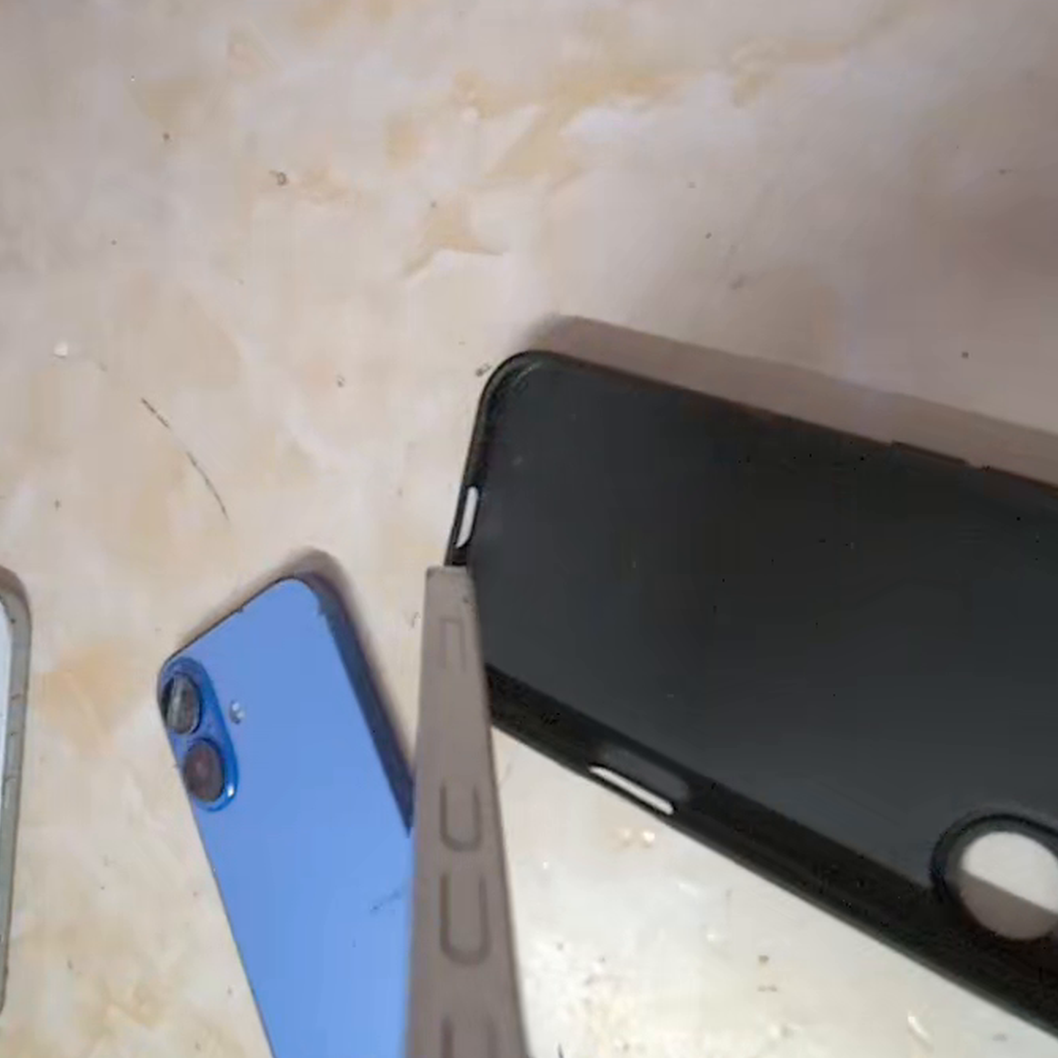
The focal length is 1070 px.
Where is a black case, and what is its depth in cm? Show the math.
Pixel: (861, 644)
Opposite edges: (822, 904), (958, 463)
Size in pixels = sqrt((958 - 822)**2 + (904 - 463)**2) = 461 px
Actual size ~ 7.6 cm
Distance from the camera = focal length * actual size / size in pixels = 1070 * 7.6 / 461 = 17.6 cm
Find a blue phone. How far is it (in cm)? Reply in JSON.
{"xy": [269, 709], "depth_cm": 26.8}
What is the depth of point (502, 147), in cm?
22.5
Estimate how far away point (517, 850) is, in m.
0.234
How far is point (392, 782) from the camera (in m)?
0.247
